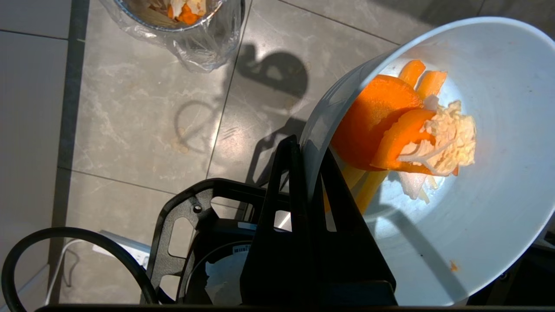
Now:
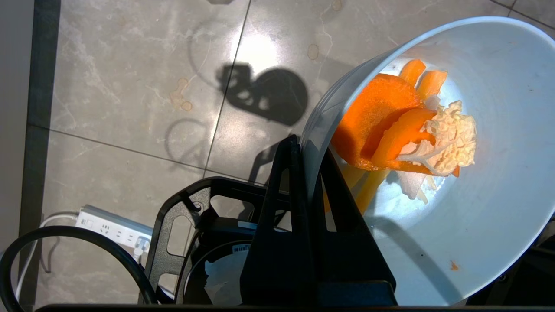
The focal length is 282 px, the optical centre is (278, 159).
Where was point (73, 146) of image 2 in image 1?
[90, 183]
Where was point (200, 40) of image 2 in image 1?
[194, 97]
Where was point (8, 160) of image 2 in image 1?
[43, 202]
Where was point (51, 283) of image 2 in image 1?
[71, 295]
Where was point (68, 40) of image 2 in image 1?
[87, 100]
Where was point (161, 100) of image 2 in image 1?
[163, 145]
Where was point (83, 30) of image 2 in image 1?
[99, 92]
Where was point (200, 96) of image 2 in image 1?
[195, 142]
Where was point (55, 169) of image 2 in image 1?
[76, 202]
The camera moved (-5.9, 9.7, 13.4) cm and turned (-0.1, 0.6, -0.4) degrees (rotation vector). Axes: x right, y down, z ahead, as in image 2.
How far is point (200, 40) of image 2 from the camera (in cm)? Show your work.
Same point in image 1: (194, 97)
Lens distortion: small
Corrected for the turn = (194, 97) rotated by (0.1, -0.6, 0.4) degrees = (191, 96)
Disparity in y = 96 - 40 = 56 px
Pixels from centre = 96 - 159 = -63 px
Depth = (focal length * move down - pixels from centre * move ahead) / disparity = (282 * 9.7 - (-63) * 13.4) / 56 = (2735.4 - (-844.2)) / 56 = 3579.6 / 56 = 63.9 cm
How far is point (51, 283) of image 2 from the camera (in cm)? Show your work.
Same point in image 1: (71, 295)
Lens distortion: small
Corrected for the turn = (71, 295) rotated by (0.1, -0.6, 0.4) degrees = (66, 294)
Disparity in x = 66 - 51 = 15 px
Pixels from centre = 66 - 278 = -212 px
Depth = (focal length * move right - pixels from centre * move ahead) / disparity = (282 * (-5.9) - (-212) * 13.4) / 15 = (-1663.8 - (-2840.8)) / 15 = 1177 / 15 = 78.5 cm
